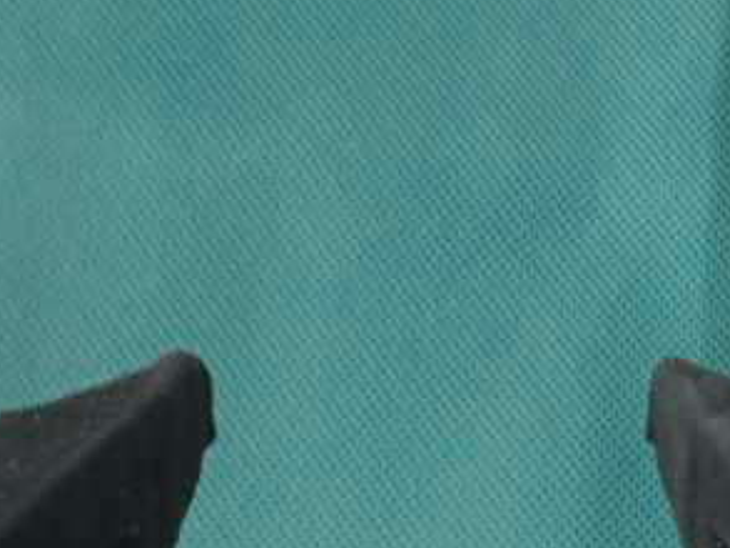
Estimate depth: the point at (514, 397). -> 9.7 in.
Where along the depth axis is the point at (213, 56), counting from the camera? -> 10.4 in.
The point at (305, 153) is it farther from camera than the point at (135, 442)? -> Yes.
